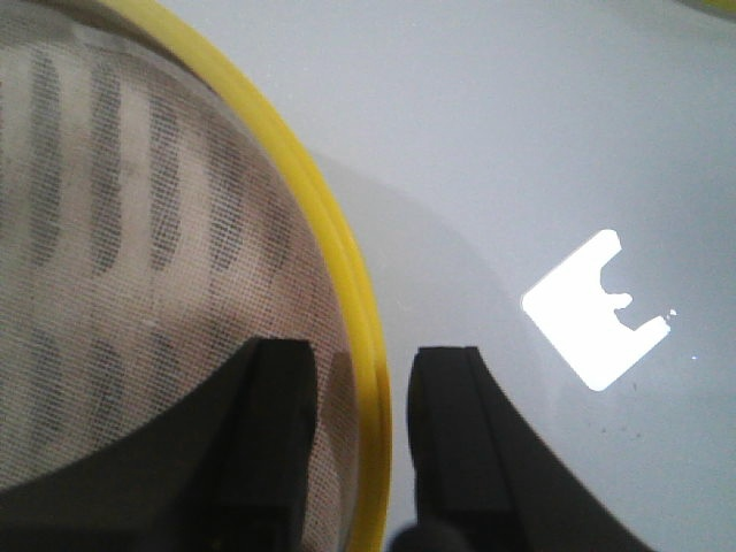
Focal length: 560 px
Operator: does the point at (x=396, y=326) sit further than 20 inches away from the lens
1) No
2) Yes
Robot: 1
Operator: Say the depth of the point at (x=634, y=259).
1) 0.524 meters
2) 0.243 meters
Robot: 2
